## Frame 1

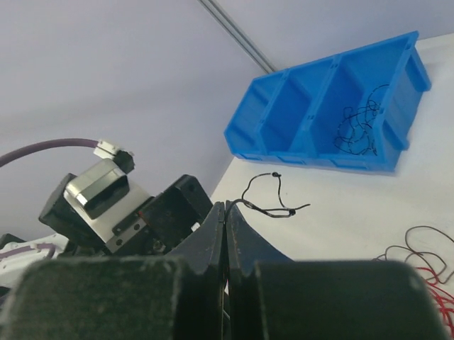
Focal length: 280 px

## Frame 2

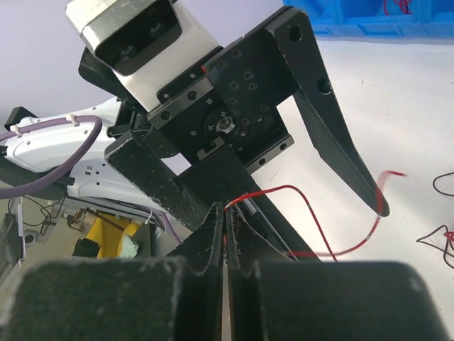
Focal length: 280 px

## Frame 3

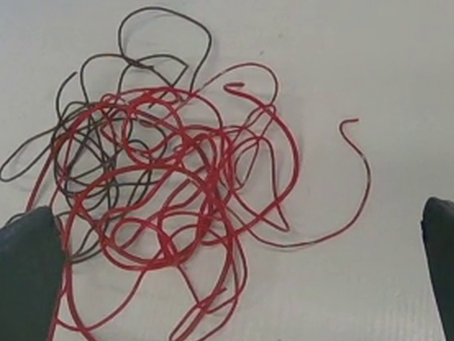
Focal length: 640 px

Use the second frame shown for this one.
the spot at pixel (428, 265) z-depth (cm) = 31.8
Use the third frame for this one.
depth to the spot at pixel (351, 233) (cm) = 35.0
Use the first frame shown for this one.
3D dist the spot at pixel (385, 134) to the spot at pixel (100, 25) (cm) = 72.7
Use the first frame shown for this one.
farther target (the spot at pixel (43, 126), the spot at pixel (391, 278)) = spot at pixel (43, 126)
